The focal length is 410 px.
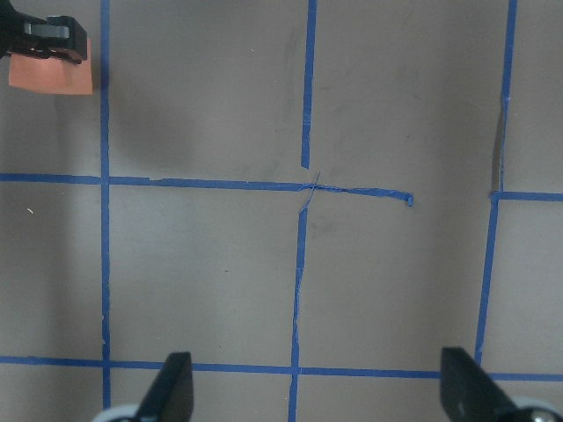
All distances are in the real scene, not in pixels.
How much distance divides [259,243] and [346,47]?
0.257 metres

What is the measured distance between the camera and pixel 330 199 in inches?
19.89

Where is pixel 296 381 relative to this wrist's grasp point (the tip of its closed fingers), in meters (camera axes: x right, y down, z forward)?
(0.006, 0.163, 0.375)

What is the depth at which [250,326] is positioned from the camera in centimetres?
52.5

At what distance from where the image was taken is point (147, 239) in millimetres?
510

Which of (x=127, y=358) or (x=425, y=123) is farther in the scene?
(x=127, y=358)

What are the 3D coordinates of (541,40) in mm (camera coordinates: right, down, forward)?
(307, -204, 482)

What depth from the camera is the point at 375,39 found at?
0.481 metres

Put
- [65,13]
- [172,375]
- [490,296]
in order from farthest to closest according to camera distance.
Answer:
[490,296] > [65,13] > [172,375]

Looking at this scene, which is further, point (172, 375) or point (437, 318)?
point (437, 318)

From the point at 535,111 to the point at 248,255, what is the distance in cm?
39.2

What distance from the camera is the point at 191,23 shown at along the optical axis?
478 millimetres

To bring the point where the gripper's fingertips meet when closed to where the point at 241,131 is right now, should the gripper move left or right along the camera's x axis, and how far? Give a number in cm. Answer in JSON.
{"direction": "left", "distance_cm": 6.2}

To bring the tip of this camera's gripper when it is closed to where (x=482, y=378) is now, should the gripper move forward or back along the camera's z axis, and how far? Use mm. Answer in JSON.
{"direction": "back", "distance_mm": 39}

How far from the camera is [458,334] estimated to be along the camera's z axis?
52.8 centimetres

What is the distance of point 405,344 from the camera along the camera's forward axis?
20.83 inches

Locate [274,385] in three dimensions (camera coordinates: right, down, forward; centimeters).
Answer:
(-1.1, 22.7, 53.6)

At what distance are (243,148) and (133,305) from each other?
245 mm

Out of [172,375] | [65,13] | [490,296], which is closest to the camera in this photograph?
[172,375]

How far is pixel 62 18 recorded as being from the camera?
34.9 centimetres

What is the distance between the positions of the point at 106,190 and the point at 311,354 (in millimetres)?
332

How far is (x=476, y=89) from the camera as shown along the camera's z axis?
489 mm

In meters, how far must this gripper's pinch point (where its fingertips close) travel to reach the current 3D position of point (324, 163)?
0.361

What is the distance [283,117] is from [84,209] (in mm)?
271

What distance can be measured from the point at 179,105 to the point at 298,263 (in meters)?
0.241

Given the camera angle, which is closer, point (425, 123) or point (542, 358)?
point (425, 123)

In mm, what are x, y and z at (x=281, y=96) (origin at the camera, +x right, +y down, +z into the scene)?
(-1, -139, 489)
